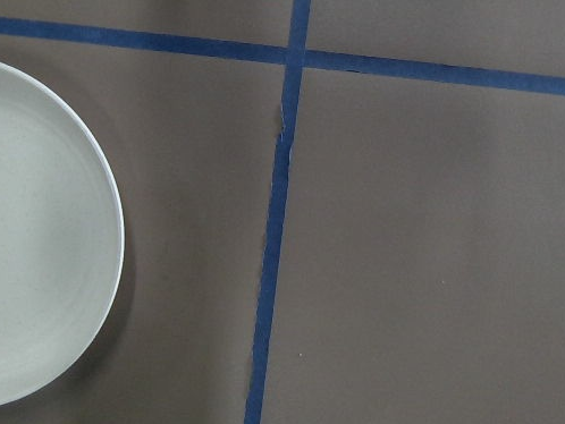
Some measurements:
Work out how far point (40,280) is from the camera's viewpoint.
31.8 centimetres
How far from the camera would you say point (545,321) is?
31.5 centimetres
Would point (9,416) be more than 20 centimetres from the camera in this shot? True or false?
true
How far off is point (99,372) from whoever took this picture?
32.3 centimetres
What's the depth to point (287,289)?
31.8 centimetres
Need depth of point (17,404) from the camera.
32.5 centimetres
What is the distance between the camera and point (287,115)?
31.5 centimetres
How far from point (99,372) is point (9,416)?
6.5 centimetres
